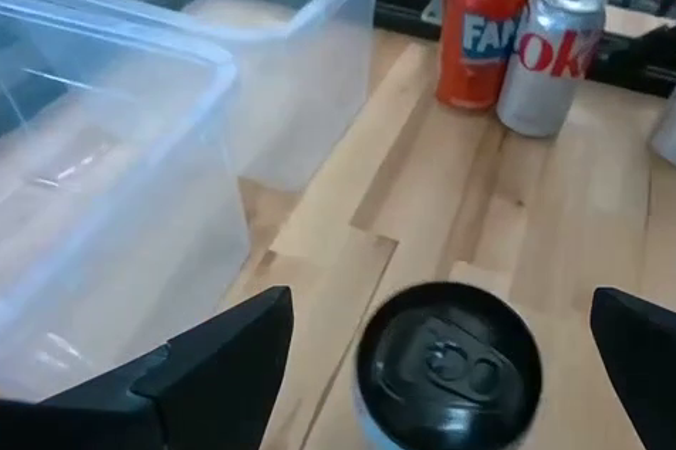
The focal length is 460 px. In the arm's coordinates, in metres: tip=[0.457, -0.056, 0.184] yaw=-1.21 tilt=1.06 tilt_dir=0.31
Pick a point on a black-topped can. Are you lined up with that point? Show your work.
Black-topped can: pixel (448, 378)
Where the gripper would land, going straight down: (430, 355)
Offset right in the image ≈ 0.005 m
Offset up in the image ≈ -0.006 m
Image right, in the arm's axes = (cos(yaw), sin(yaw)) = (cos(-1.21), sin(-1.21)) = (0.353, -0.936)
Image up, in the arm's axes = (-sin(yaw), cos(yaw)) = (0.936, 0.353)
Move = offset right · image right + offset up · image up = 0.005 · (0.353, -0.936) + (-0.006) · (0.936, 0.353) = (-0.004, -0.007) m
Target = tip + move = (0.457, -0.056) + (-0.004, -0.007) = (0.453, -0.063) m
Distance to move = √((-0.004)² + (-0.007)²) = 0.008 m
Lined up (within 0.02 m)? 0.008 < 0.02, so yes
